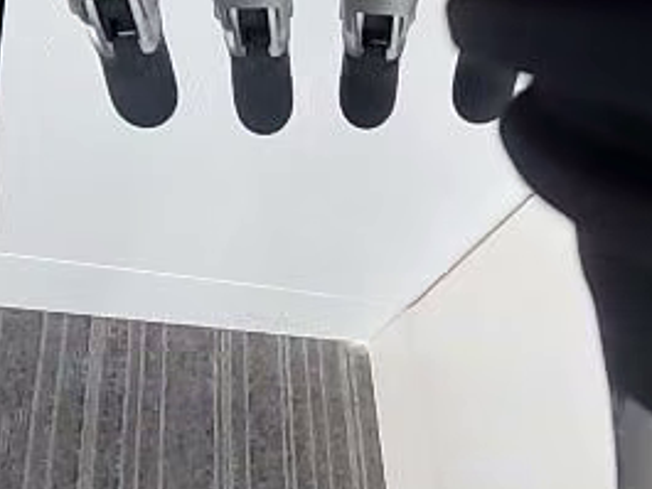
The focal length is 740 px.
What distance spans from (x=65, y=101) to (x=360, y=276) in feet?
1.080

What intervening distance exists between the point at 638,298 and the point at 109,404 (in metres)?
0.652

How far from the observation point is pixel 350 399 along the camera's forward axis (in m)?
0.751

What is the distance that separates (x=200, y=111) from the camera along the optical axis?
447mm

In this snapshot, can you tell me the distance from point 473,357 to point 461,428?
2.48 inches

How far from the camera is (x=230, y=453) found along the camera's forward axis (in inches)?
26.99

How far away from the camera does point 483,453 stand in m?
0.624

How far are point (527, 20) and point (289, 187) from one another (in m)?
0.475

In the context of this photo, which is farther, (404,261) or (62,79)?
(404,261)

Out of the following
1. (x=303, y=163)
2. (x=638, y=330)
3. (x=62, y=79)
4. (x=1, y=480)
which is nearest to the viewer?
(x=638, y=330)

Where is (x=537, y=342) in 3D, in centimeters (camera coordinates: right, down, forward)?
(16.2, 7.4, 56.6)

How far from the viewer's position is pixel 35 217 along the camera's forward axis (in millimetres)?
562

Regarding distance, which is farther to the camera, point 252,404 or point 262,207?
point 252,404

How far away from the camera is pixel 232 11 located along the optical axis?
0.162 meters

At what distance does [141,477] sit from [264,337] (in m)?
0.168

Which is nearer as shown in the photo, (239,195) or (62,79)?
(62,79)

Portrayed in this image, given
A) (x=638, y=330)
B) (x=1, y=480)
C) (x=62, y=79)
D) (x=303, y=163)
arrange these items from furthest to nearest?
1. (x=1, y=480)
2. (x=303, y=163)
3. (x=62, y=79)
4. (x=638, y=330)

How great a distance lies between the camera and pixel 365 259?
0.650 metres

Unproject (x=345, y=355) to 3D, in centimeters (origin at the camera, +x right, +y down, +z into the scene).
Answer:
(2.1, 11.0, 77.1)

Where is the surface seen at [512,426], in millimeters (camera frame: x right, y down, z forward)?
(146, 140, 586)

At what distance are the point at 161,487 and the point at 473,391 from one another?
0.272 metres

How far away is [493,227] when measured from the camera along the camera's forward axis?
23.79 inches

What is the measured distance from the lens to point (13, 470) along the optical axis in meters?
0.621
